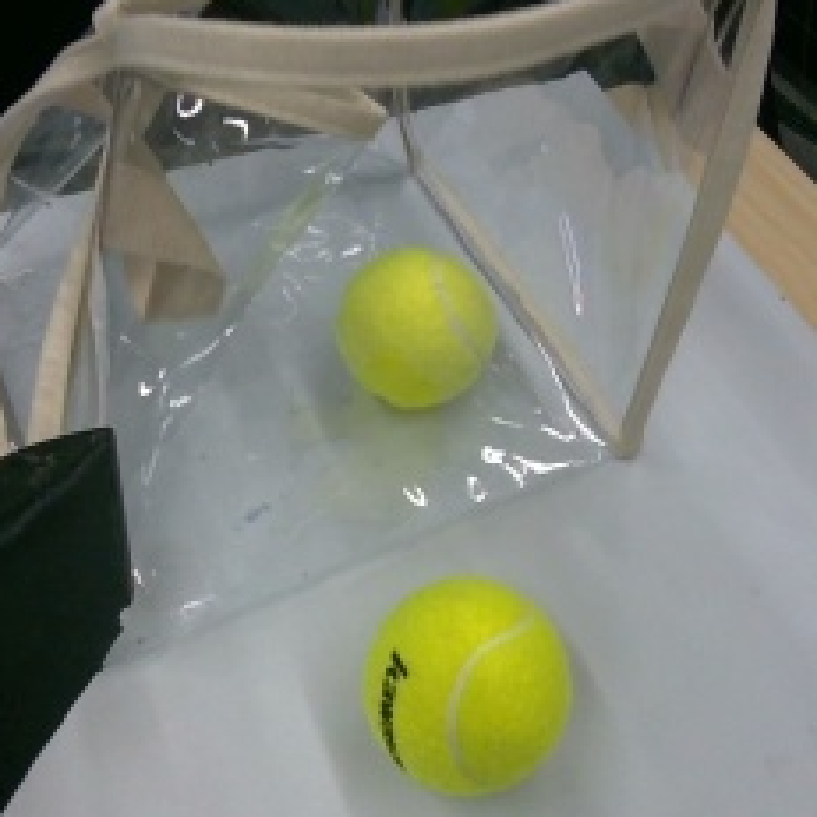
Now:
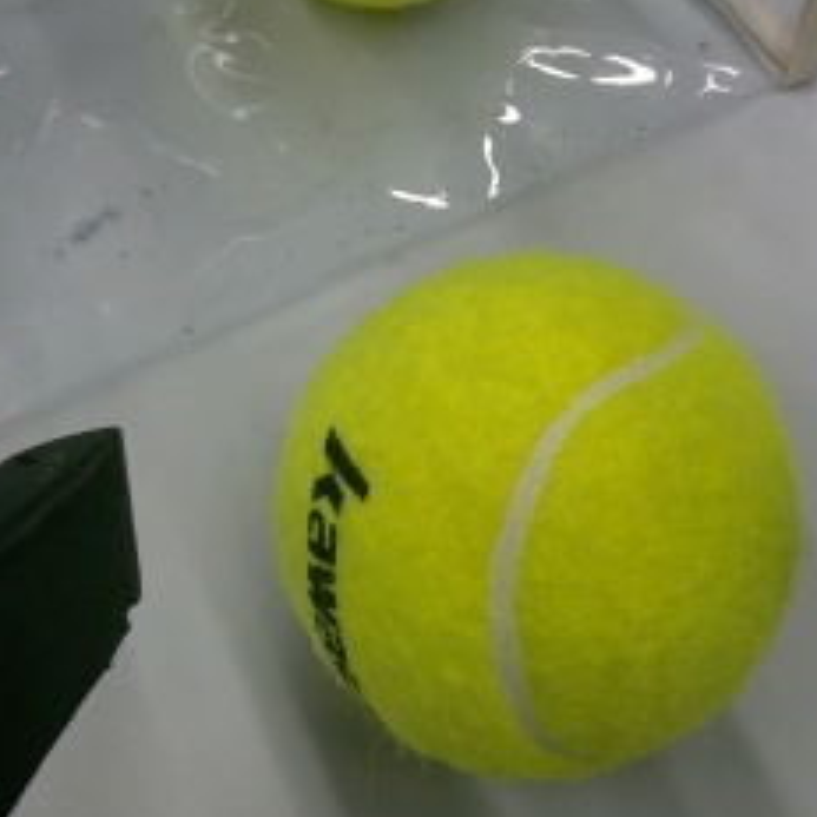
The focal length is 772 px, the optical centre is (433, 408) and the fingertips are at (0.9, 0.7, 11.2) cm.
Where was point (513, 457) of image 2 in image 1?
[457, 667]
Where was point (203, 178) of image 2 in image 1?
[312, 490]
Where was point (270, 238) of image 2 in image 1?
[347, 527]
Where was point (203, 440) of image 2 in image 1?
[311, 635]
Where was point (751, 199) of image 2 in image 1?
[595, 521]
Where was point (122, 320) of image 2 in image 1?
[270, 566]
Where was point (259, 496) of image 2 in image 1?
[338, 665]
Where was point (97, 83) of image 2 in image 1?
[257, 432]
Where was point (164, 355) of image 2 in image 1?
[293, 589]
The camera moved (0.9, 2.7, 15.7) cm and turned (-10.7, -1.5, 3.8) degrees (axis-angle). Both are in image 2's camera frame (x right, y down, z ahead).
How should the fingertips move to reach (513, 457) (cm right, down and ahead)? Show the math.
Match in image 1: (457, 667)
Lens distortion: too large to triangulate
Depth ~ 7.4 cm
Right of the camera = (x - centre x) * depth / focal length = (513 - 433) * 7.4 / 772 = 0.8 cm
Down from the camera = (y - centre y) * depth / focal length = (457 - 408) * 7.4 / 772 = 0.5 cm
From the fingertips = (right, down, depth) - fingertips = (0.8, 0.5, 7.4) - (0.9, 0.7, 11.2) = (-0.1, -0.2, -3.8) cm
Between the fingers? maybe
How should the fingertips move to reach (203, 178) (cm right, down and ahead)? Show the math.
Match in image 1: (312, 490)
Lens distortion: small
Without the rotation = (312, 490) rotated by (10.7, 1.5, -3.8) degrees = (334, 353)
Shift in y = 353 - 178 = 175 px
Pixels from centre = 353 - 408 = -55 px
Depth = (focal length * move down - pixels from centre * move ahead) / shift = (772 * 2.7 - (-55) * 15.7) / 175 = (2084.4 - (-863.5)) / 175 = 2947.9 / 175 = 16.8 cm
Right of the camera = (x - centre x) * depth / focal length = (203 - 433) * 16.8 / 772 = -5.0 cm
Down from the camera = (y - centre y) * depth / focal length = (178 - 408) * 16.8 / 772 = -5.0 cm
From the fingertips = (right, down, depth) - fingertips = (-5.0, -5.0, 16.8) - (0.9, 0.7, 11.2) = (-5.9, -5.7, 5.6) cm
Between the fingers? no
